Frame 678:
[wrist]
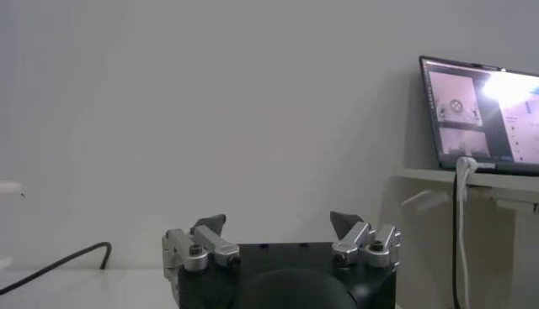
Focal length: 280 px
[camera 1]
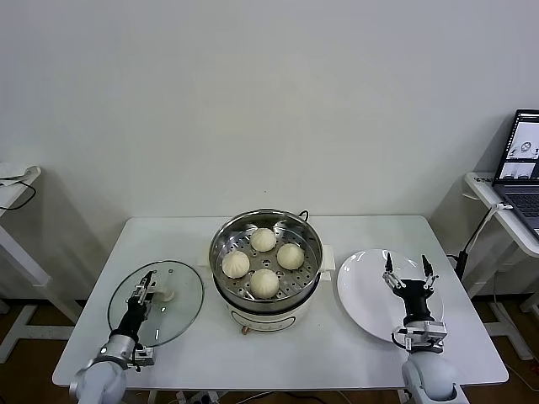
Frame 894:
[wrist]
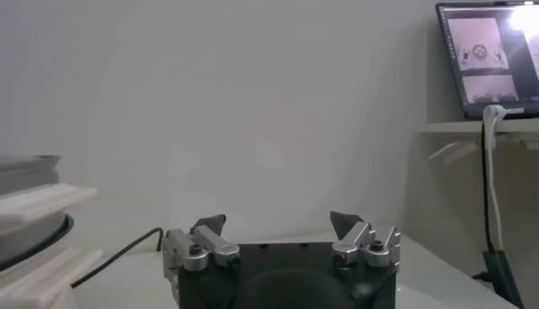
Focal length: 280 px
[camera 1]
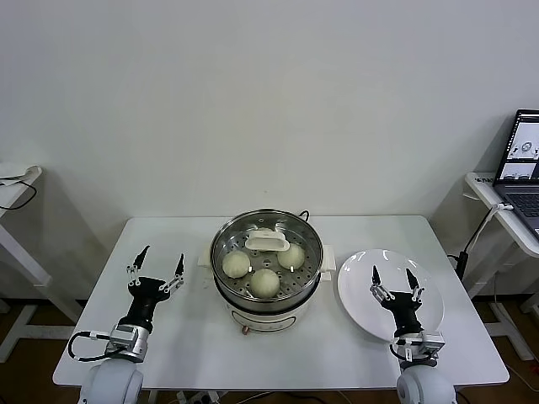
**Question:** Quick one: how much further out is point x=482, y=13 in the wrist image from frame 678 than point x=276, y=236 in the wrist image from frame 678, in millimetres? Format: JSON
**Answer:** {"value_mm": 109}

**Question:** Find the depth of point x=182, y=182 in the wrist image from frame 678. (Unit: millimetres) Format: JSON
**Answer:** {"value_mm": 543}

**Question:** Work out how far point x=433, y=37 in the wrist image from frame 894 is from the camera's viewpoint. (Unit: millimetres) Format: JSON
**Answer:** {"value_mm": 623}

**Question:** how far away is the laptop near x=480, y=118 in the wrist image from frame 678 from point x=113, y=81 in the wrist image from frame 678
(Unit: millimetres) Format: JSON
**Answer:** {"value_mm": 777}

